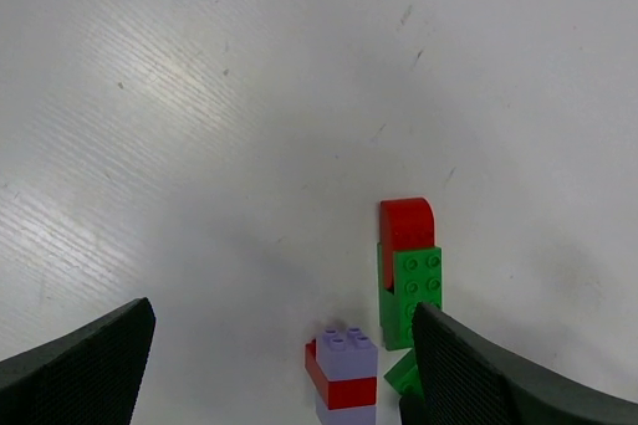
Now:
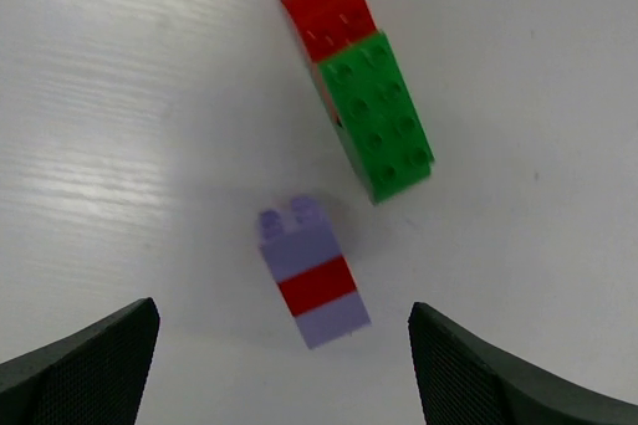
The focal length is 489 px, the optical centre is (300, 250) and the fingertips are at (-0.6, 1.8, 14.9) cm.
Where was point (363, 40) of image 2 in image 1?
[428, 250]
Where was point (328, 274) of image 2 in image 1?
[362, 386]
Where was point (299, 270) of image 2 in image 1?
[344, 377]
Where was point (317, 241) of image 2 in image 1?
[364, 362]
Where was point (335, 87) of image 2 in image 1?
[403, 270]
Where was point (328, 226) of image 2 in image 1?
[376, 354]
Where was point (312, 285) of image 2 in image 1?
[349, 391]
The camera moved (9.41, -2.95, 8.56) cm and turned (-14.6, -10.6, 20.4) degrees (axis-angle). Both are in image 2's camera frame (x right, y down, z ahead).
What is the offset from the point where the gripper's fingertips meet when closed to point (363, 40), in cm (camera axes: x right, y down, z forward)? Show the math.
In image 1: (428, 250)
Lens distortion: small
Without the rotation = (428, 250) rotated by (14.6, 10.6, -20.4) degrees = (505, 52)
Parallax in x = 505 − 363 = 142 px
Pixels from centre = 505 − 300 = 205 px
Depth = (focal length × move right − pixels from centre × move ahead) / parallax = (489 × 9.41 − 205 × 8.56) / 142 = (4601.49 − 1754.8) / 142 = 2846.69 / 142 = 20.0 cm
Right of the camera = (x − centre x) × depth / focal length = (363 − 300) × 20.0 / 489 = 2.6 cm
Down from the camera = (y − centre y) × depth / focal length = (40 − 250) × 20.0 / 489 = -8.6 cm
Offset = (right, down, depth) − fingertips = (2.6, -8.6, 20.0) − (-0.6, 1.8, 14.9) = (3.2, -10.4, 5.1) cm
Would the fingertips close on that exact spot? no
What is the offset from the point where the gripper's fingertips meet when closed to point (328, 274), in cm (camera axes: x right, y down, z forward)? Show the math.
In image 1: (362, 386)
Lens distortion: small
Without the rotation = (362, 386) rotated by (14.6, 10.6, -20.4) degrees = (475, 217)
Parallax in x = 475 − 328 = 147 px
Pixels from centre = 475 − 300 = 175 px
Depth = (focal length × move right − pixels from centre × move ahead) / parallax = (489 × 9.41 − 175 × 8.56) / 147 = (4601.49 − 1498) / 147 = 3103.49 / 147 = 21.1 cm
Right of the camera = (x − centre x) × depth / focal length = (328 − 300) × 21.1 / 489 = 1.2 cm
Down from the camera = (y − centre y) × depth / focal length = (274 − 250) × 21.1 / 489 = 1.0 cm
Offset = (right, down, depth) − fingertips = (1.2, 1.0, 21.1) − (-0.6, 1.8, 14.9) = (1.8, -0.8, 6.2) cm
Would the fingertips close on that exact spot? no
